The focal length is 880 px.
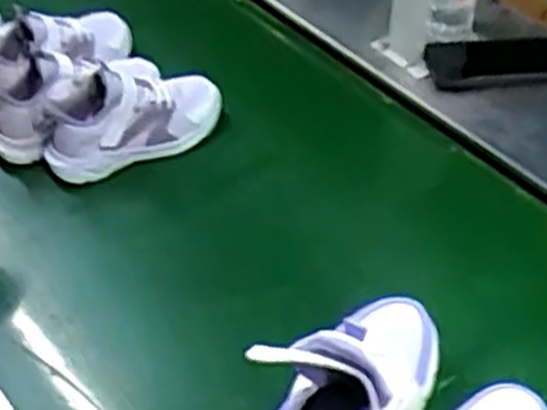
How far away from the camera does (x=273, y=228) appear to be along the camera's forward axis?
1.025m

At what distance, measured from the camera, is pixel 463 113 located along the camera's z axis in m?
1.082

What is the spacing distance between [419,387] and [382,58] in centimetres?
47.9

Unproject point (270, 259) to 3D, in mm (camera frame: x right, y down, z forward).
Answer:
(-3, 64, 1041)

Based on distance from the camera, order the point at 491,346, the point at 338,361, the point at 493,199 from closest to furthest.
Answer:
the point at 338,361, the point at 491,346, the point at 493,199

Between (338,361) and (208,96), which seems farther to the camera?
(208,96)

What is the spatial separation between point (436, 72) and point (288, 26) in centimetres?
29.9

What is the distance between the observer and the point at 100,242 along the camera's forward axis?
1.037 meters

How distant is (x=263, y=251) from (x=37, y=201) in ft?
0.890

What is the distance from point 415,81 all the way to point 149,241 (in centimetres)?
37.1

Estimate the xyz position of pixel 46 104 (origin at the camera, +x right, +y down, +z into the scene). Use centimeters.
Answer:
(-24.4, -10.8, 96.4)

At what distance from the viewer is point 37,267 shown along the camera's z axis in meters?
1.084

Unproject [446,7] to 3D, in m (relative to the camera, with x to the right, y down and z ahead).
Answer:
(0.204, -0.233, 1.040)

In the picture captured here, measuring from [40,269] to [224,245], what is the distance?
23.2cm

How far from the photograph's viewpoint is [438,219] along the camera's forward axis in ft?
3.177

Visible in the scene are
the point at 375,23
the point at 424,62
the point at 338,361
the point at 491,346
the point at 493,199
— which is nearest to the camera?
the point at 338,361

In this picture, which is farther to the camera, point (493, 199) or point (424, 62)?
point (424, 62)

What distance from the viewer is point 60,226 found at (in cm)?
104.3

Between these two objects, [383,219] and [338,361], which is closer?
[338,361]

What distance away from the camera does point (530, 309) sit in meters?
0.854

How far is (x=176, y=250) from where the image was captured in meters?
1.041

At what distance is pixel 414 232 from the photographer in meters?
0.966

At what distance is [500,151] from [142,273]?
441 millimetres
